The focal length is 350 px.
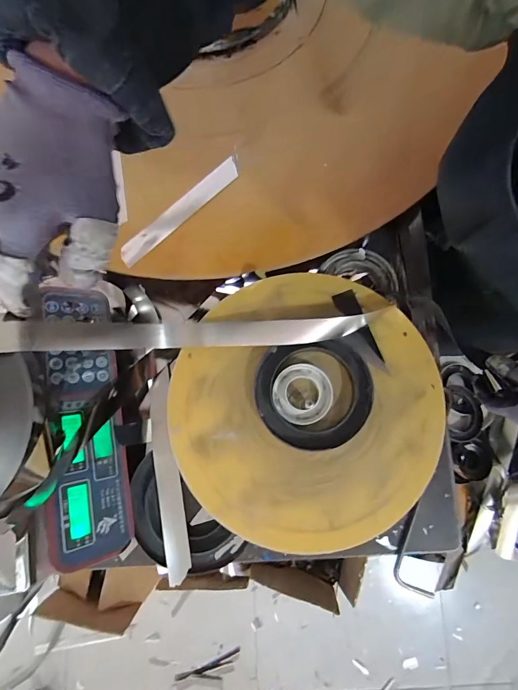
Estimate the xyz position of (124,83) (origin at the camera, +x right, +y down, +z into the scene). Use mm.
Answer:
(-69, -134, 188)

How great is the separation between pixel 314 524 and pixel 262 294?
0.286 meters

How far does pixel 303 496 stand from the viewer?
1.349 feet

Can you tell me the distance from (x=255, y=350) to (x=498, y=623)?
1231mm

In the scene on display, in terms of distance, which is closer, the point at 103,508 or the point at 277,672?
the point at 103,508

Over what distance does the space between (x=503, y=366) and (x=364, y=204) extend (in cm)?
27.6

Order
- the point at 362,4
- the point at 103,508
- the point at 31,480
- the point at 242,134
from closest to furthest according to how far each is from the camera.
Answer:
the point at 362,4 < the point at 31,480 < the point at 103,508 < the point at 242,134

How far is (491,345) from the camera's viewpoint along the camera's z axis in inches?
21.11

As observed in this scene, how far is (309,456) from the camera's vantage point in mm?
424

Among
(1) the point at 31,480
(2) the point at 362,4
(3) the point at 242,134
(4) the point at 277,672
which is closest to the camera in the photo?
(2) the point at 362,4

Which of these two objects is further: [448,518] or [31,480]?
[448,518]

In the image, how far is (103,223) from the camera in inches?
9.04

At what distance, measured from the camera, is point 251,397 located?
1.439ft

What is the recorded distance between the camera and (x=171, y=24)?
225mm

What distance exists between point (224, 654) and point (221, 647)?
19 millimetres

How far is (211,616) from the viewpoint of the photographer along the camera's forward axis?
1.092 meters

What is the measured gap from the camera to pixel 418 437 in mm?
432

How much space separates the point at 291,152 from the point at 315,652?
131.1 cm

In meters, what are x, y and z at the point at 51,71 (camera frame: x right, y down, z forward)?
(-0.107, -0.141, 0.190)

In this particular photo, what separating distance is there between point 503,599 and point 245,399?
119.2cm

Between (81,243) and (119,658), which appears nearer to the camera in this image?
(81,243)

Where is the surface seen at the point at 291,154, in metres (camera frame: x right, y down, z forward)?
(0.045, -0.264, 0.500)

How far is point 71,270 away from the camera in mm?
247
